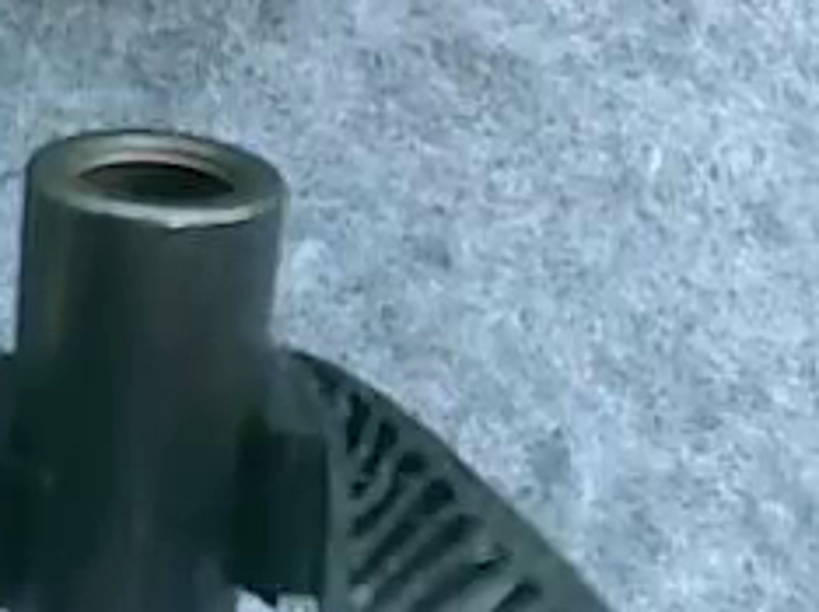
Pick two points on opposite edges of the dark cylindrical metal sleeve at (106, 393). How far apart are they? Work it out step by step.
Physical size ~ 1.7 cm
Opposite edges: (17, 386), (257, 407)
Size in the image = sqrt((257 - 17)**2 + (407 - 386)**2) = 241 px
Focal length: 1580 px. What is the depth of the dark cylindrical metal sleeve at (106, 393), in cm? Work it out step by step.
Distance = focal length * physical size / size in the image = 1580 * 1.7 / 241 = 11.1 cm
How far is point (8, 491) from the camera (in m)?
0.114
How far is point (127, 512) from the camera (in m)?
0.113
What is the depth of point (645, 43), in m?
0.220
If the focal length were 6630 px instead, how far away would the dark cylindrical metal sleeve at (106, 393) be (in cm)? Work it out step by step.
Distance = focal length * physical size / size in the image = 6630 * 1.7 / 241 = 46.8 cm
